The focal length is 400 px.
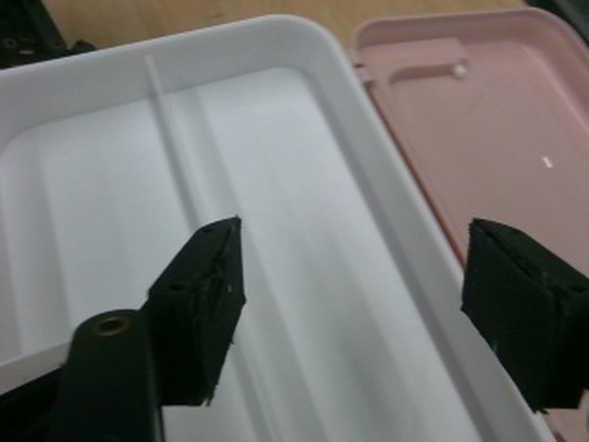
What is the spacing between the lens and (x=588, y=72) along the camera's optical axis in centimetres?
23.0

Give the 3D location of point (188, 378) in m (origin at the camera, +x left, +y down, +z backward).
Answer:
(0.018, 0.027, -0.070)

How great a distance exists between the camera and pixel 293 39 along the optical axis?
0.591 ft

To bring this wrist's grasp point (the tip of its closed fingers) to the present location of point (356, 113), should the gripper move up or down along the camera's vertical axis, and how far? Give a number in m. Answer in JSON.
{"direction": "up", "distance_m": 0.052}

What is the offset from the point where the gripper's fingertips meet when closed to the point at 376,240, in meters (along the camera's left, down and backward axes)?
(-0.019, 0.002, -0.055)

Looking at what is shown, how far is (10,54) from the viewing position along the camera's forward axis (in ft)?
0.704

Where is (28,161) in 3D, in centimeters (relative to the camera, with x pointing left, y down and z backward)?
(10.8, -2.4, -16.9)

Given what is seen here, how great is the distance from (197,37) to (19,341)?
5.16 inches

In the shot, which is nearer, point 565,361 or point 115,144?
point 565,361

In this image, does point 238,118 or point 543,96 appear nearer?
point 238,118

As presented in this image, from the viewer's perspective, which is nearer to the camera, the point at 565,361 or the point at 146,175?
the point at 565,361

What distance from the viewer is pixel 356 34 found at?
202mm

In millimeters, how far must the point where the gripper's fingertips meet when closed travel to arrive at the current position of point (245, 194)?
72

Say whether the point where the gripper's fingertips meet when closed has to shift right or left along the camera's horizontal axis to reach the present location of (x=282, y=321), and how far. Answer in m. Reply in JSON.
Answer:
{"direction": "left", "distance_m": 0.020}

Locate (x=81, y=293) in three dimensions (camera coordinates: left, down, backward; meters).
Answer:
(0.079, 0.027, -0.153)

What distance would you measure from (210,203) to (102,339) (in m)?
0.108

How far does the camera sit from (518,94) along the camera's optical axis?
238 millimetres

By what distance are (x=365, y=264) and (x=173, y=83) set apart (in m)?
0.116

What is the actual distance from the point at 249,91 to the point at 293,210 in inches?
2.49

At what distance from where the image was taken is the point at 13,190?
0.164 meters

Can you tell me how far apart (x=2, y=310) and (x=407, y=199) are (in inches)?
5.82

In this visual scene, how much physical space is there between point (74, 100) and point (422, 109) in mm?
173

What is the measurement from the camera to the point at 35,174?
167 millimetres

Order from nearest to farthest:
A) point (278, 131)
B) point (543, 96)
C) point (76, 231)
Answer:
point (76, 231) < point (278, 131) < point (543, 96)

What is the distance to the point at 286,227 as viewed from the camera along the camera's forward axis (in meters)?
0.167

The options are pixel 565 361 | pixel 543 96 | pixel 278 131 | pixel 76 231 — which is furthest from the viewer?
pixel 543 96

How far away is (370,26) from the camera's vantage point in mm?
206
